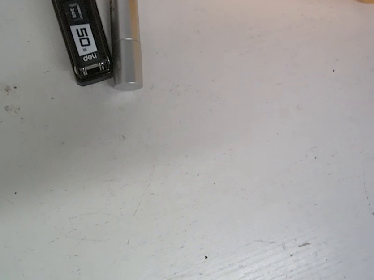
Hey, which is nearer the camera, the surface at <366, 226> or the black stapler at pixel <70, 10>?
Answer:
I'd say the black stapler at pixel <70, 10>.
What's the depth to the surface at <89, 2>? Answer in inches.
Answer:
7.9 inches or so.
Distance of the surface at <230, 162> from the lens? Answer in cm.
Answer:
I'd estimate 25.6 centimetres.
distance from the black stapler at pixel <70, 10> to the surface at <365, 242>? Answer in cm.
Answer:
My estimate is 29.2 centimetres.
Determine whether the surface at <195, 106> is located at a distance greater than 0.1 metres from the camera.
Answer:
yep
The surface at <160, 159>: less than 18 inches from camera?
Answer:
yep
